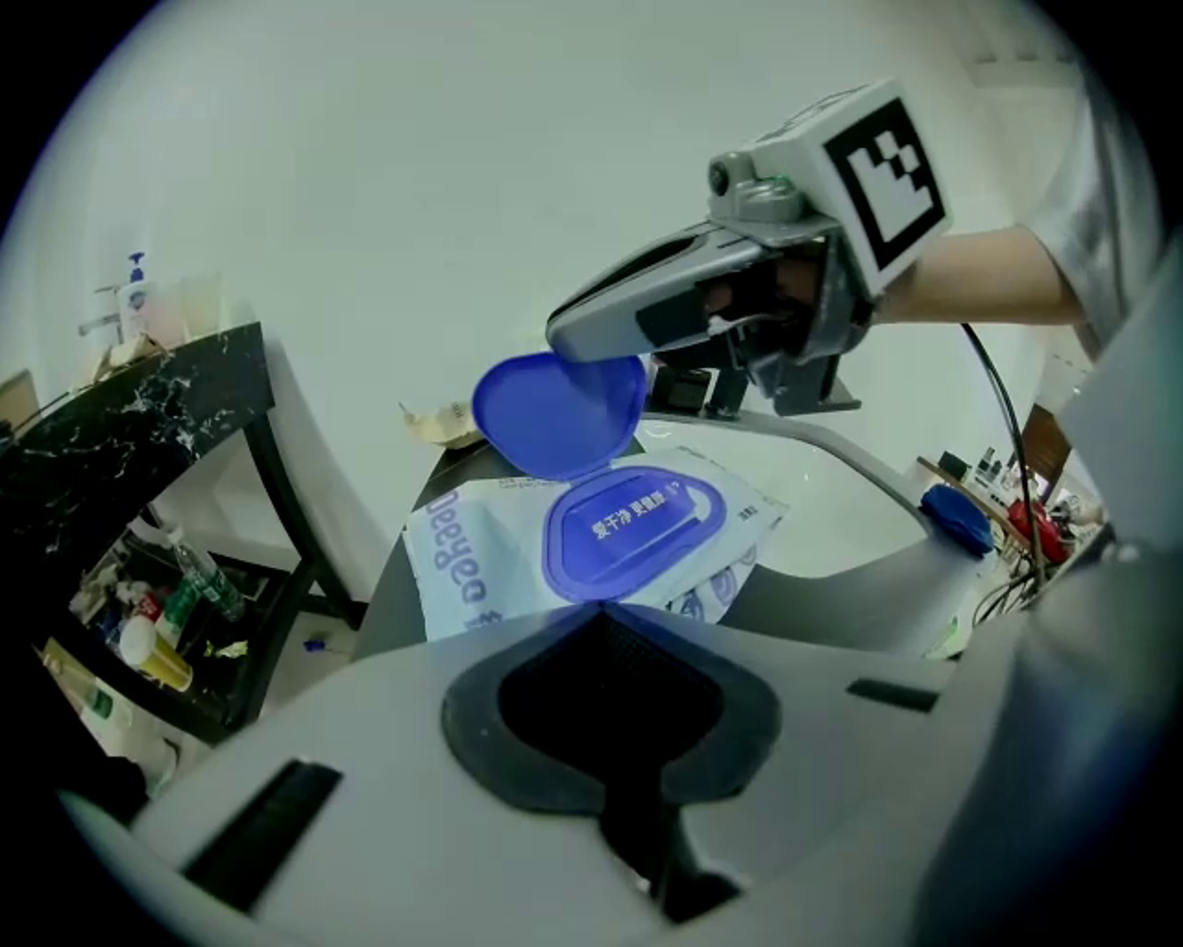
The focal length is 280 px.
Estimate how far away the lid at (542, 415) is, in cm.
17.5
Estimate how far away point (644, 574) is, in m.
0.110
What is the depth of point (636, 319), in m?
0.107
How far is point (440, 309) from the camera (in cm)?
34.3
